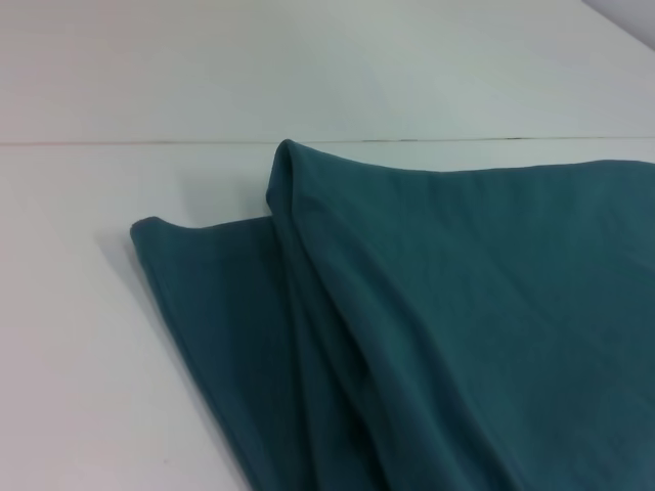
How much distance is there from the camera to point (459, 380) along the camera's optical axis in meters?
0.274

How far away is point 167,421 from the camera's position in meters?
0.223

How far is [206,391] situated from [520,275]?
20.1cm

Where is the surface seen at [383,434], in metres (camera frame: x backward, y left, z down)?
(-0.233, -0.023, 0.069)

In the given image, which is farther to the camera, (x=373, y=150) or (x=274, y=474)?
(x=373, y=150)

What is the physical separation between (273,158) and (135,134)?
76mm

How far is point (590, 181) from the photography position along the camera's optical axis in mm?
455

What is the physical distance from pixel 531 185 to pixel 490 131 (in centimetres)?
7.0

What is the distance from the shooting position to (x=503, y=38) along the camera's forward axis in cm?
68.0

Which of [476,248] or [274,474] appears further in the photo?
[476,248]

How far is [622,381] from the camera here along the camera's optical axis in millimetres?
315

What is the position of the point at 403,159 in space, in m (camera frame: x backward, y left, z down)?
(-0.412, -0.055, -0.060)

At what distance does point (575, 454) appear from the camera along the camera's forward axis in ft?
0.876

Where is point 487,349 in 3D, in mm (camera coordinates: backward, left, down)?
(-299, -80, 48)

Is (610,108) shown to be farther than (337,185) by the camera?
Yes

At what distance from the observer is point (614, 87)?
2.222 ft

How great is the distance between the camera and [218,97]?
0.396 metres

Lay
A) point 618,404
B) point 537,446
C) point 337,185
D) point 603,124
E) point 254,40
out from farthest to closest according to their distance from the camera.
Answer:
point 603,124
point 254,40
point 337,185
point 618,404
point 537,446

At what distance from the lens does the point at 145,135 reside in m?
0.342

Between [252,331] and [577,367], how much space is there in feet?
0.543

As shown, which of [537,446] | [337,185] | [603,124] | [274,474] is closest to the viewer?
[274,474]

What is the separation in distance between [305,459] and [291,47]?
1.151 ft

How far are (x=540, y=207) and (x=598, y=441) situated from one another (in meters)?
0.186
